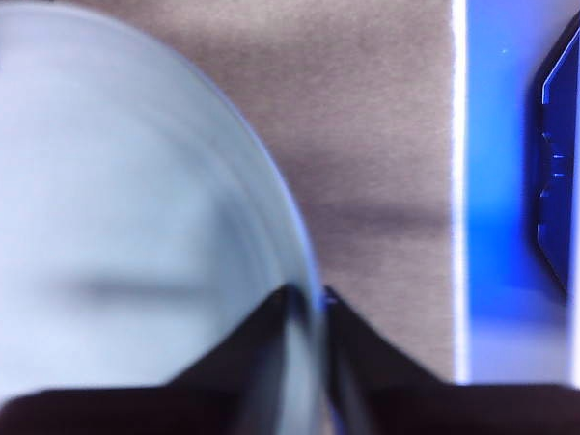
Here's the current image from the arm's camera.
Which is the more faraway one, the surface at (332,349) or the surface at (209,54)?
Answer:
surface at (209,54)
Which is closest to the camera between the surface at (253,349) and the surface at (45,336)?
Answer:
surface at (253,349)
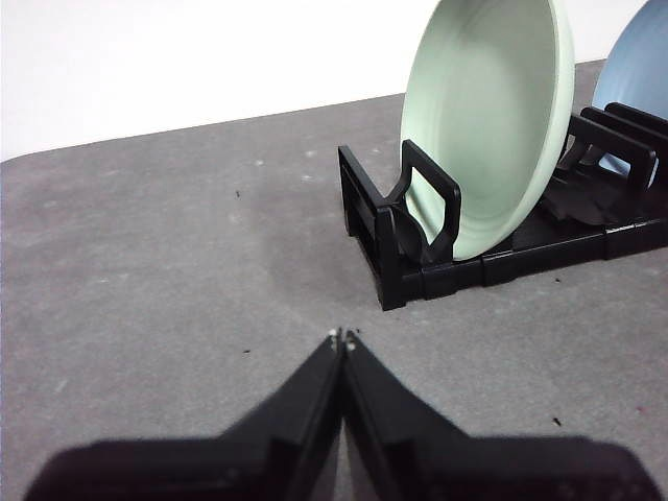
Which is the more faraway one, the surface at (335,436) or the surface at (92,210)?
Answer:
surface at (92,210)
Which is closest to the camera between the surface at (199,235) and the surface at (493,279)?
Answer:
surface at (493,279)
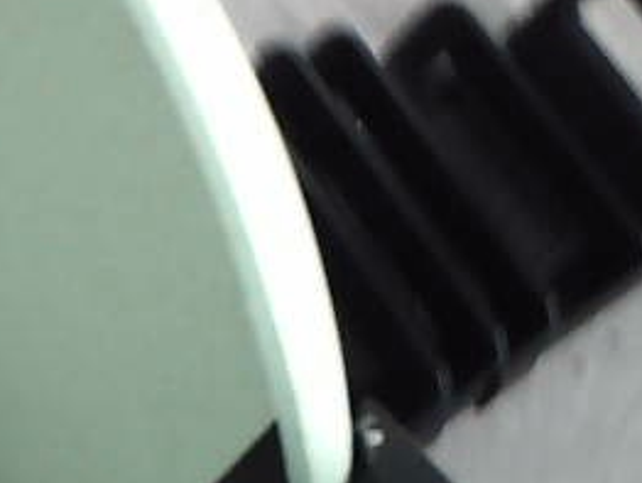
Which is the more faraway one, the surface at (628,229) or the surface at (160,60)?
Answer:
surface at (628,229)
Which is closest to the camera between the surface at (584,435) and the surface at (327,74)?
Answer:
surface at (327,74)
